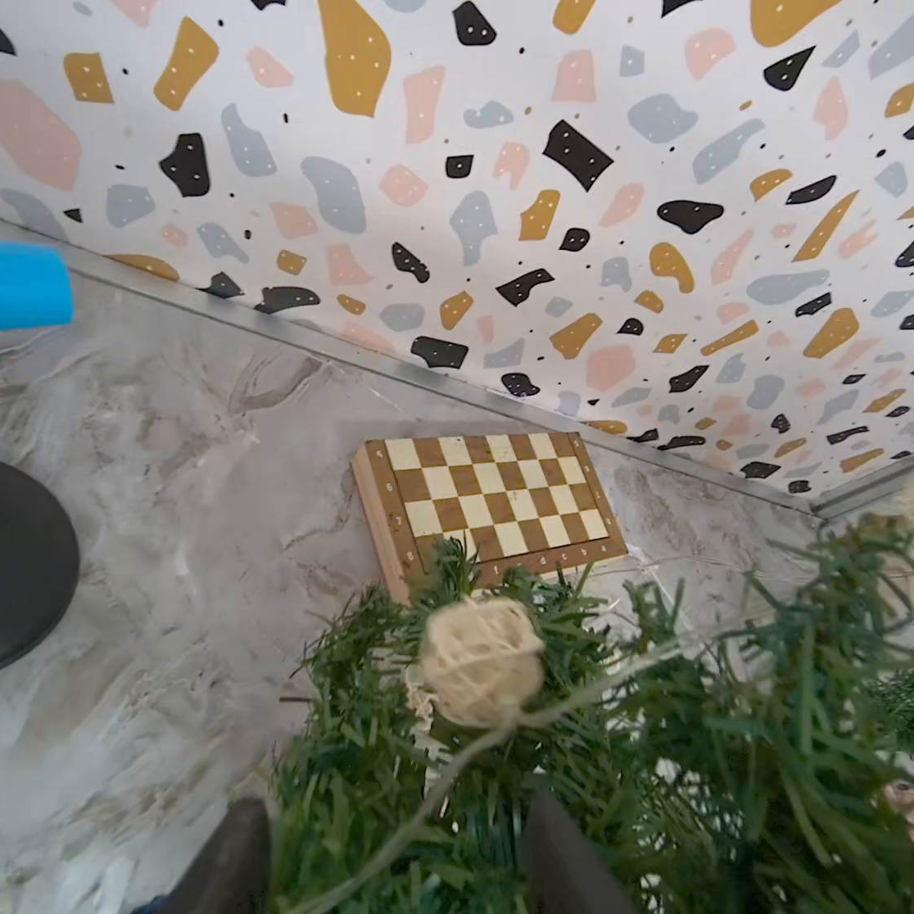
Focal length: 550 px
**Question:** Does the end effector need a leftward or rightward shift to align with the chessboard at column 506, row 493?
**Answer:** right

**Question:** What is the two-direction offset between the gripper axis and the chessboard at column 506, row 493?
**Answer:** 3.4 inches right and 4.2 inches down.

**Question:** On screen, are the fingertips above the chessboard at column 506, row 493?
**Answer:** Nope.

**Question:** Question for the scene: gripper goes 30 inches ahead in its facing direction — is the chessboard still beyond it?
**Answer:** Nope.

